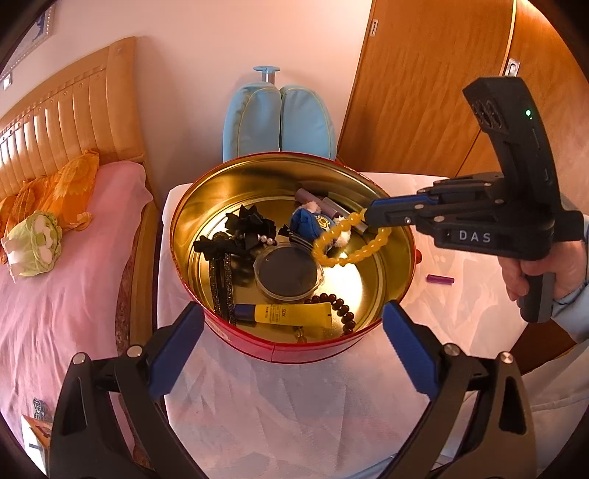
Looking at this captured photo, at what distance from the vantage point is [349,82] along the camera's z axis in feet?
3.121

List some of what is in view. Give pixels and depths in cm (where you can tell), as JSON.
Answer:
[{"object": "white cloth", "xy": [294, 405], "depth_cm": 19.1}, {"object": "round compact", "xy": [287, 272], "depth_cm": 25.4}, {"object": "yellow bead bracelet", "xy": [350, 243]}, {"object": "pink sheet", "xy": [55, 294]}, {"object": "yellow tube", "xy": [290, 313], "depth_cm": 21.9}, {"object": "blue chair", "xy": [279, 118], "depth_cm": 70.8}]

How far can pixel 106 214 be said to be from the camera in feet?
1.897

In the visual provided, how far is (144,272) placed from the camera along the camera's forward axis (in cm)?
79.1

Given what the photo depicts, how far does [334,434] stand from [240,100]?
2.693 feet

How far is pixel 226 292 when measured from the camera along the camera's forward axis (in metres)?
0.221

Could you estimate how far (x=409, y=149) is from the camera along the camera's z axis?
2.467 feet

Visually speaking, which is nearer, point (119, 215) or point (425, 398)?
point (425, 398)

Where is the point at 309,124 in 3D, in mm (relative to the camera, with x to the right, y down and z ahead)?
(63, -431, 750)

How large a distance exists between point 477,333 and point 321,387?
0.278m

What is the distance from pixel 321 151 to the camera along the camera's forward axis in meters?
0.808

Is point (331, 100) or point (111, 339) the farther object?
point (331, 100)

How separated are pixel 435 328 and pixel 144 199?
107.8 cm

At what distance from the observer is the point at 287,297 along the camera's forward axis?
0.233 m

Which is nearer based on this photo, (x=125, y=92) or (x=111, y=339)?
(x=111, y=339)

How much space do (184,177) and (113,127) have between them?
1.734 ft

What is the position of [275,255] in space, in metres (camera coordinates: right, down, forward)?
(-0.020, 0.015, 0.266)

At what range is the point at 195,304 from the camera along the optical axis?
10.4cm
